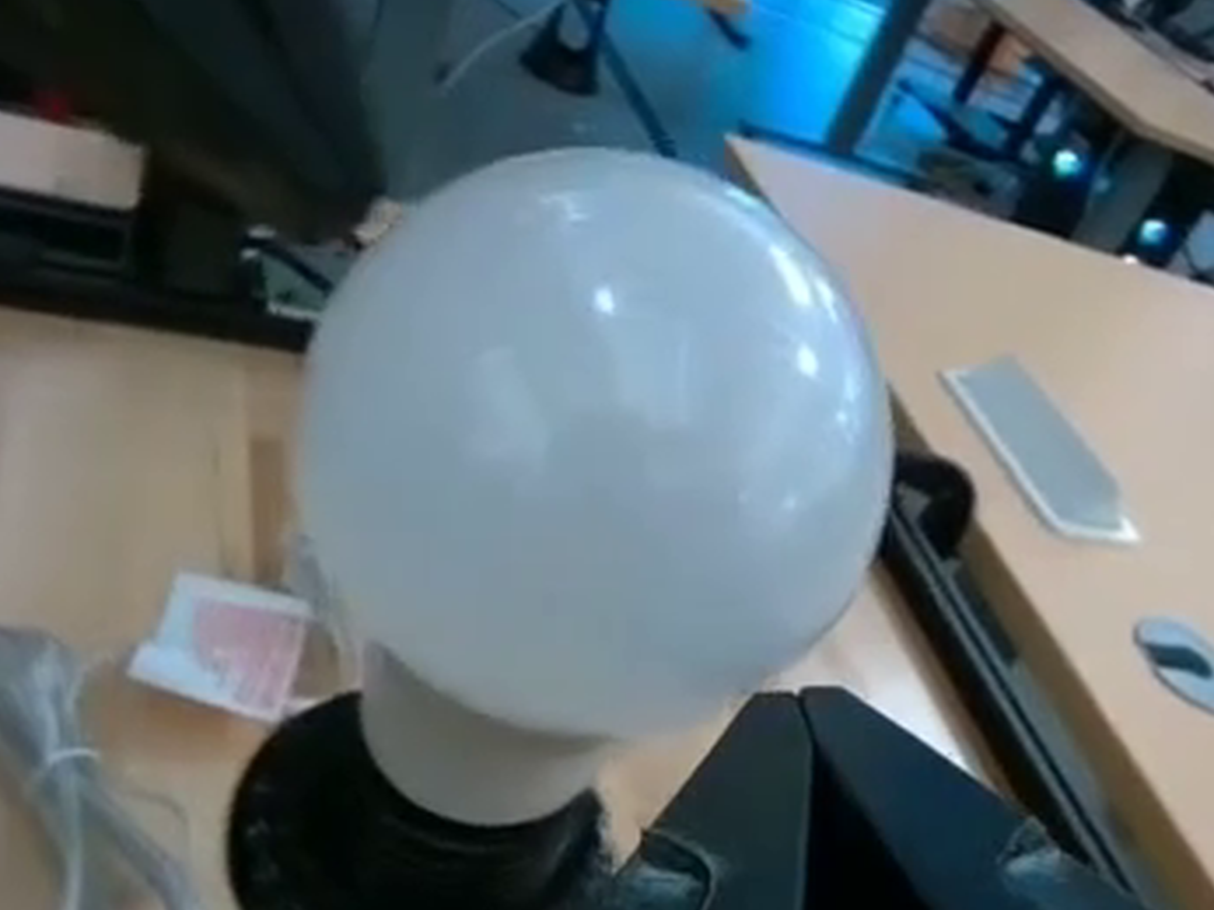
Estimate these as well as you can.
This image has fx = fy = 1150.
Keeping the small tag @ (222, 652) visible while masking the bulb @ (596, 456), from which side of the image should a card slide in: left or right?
Right.
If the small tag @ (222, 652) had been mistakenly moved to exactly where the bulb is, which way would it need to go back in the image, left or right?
Left.
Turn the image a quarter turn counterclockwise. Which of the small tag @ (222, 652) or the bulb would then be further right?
The small tag.
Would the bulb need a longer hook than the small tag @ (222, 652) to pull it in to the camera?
No.
